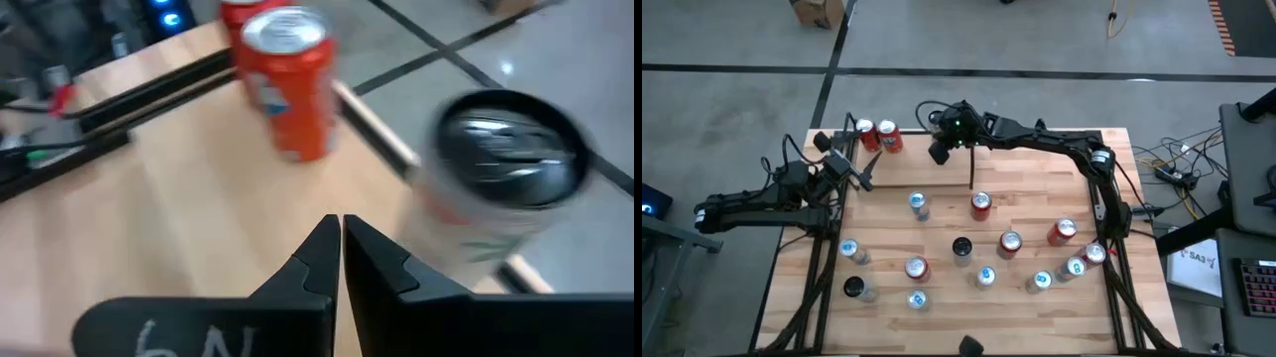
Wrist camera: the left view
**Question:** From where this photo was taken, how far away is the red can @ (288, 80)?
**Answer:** Estimated at 22.3 centimetres.

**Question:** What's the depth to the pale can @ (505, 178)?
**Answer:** Maybe 10.8 centimetres.

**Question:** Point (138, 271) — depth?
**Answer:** About 31.0 centimetres from the camera.

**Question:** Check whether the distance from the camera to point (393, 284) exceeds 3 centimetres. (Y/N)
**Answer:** Y.

